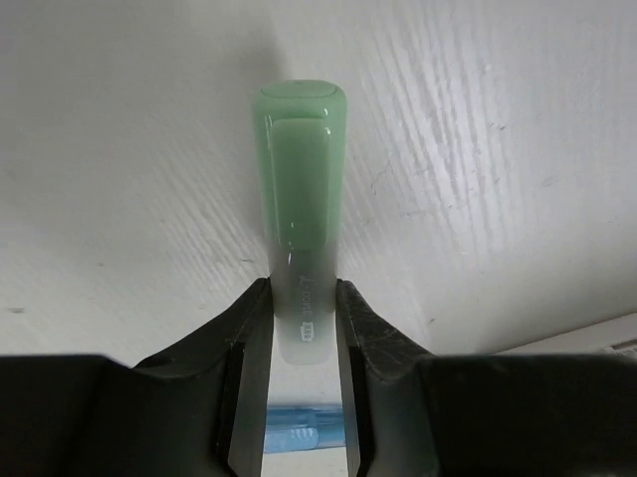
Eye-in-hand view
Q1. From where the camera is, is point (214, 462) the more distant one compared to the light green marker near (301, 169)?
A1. No

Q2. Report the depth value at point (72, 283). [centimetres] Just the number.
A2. 16.1

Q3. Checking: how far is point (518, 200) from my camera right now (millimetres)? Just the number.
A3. 162

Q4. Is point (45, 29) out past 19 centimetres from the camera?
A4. No

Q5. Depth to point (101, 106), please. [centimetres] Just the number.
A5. 12.8

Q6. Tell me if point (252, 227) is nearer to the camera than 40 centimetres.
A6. Yes

